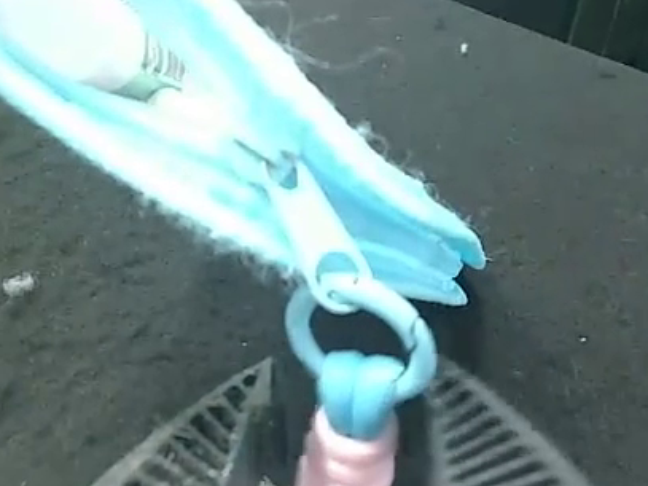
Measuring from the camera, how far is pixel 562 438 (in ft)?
0.771

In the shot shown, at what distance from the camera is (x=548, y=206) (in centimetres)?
32.0

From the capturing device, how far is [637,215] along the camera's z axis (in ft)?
1.041

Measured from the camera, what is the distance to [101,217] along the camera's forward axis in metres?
0.298

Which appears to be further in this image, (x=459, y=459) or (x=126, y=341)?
(x=126, y=341)

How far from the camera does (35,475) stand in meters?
0.217

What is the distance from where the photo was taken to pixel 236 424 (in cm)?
11.1

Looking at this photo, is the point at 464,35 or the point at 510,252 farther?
the point at 464,35

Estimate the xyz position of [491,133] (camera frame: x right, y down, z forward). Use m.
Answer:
(0.083, -0.054, 0.357)

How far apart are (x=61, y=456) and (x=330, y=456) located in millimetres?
132

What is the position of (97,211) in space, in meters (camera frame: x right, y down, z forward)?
(-0.093, -0.013, 0.300)

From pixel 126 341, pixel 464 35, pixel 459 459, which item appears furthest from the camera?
pixel 464 35

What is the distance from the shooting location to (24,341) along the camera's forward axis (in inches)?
9.88

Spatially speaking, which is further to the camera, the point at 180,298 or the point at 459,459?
the point at 180,298

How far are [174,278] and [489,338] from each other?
0.121 metres

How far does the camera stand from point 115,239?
0.948 feet

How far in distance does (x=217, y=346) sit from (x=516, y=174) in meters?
0.166

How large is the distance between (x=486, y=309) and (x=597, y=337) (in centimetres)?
4.2

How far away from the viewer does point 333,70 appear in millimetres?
389

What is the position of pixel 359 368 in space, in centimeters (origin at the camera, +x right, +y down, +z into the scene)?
(0.6, 2.2, 12.3)

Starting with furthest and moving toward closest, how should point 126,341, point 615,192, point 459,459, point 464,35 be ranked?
1. point 464,35
2. point 615,192
3. point 126,341
4. point 459,459

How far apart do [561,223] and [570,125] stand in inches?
3.05

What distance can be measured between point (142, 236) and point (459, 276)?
0.127 m
